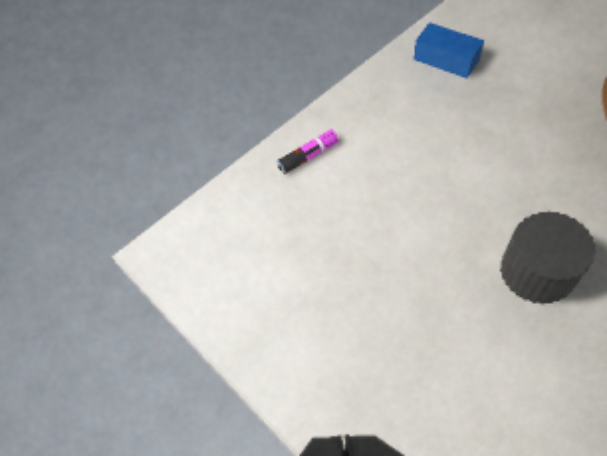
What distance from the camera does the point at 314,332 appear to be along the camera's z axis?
32.0 centimetres

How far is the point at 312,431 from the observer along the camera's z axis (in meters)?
0.288

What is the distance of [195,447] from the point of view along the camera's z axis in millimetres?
888

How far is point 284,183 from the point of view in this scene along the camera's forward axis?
0.381m

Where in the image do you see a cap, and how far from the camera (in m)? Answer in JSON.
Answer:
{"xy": [546, 256], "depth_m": 0.300}

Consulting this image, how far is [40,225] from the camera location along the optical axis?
116.9cm

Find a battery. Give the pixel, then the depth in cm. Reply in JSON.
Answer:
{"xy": [308, 151], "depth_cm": 38.2}

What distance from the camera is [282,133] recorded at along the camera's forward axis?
405 millimetres

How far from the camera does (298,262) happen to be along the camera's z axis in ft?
1.136

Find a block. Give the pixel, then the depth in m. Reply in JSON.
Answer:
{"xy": [449, 50], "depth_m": 0.410}
